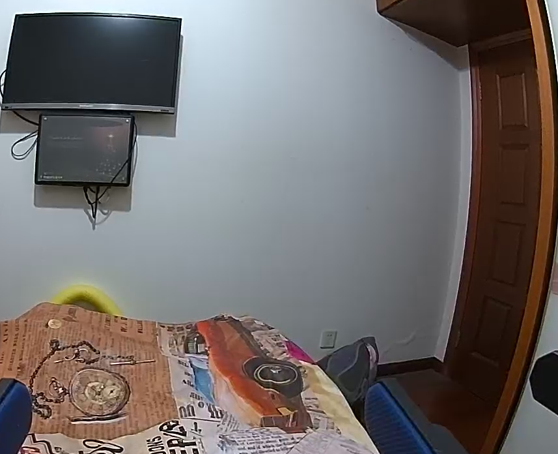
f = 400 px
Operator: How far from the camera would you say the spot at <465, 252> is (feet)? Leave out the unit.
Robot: 7
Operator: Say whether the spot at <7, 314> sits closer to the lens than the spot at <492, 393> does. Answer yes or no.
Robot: yes
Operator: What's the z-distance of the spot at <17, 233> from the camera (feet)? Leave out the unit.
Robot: 5
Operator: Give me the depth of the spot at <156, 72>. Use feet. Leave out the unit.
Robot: 5
